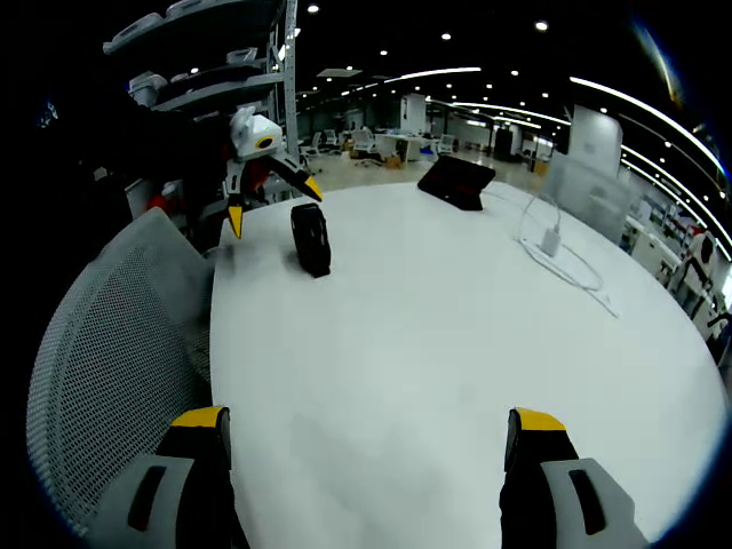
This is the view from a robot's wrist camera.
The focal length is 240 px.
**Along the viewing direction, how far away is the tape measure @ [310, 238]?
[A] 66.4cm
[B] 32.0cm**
B

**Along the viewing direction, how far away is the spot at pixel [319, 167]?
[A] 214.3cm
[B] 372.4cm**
B

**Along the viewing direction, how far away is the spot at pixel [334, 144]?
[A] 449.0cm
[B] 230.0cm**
A

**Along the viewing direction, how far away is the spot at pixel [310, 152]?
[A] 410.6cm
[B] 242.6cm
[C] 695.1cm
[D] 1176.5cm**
A

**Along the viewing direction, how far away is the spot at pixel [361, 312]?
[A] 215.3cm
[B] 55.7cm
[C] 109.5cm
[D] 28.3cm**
D

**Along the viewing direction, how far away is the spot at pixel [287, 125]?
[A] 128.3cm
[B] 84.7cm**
B

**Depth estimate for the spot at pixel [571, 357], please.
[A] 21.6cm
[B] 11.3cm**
A

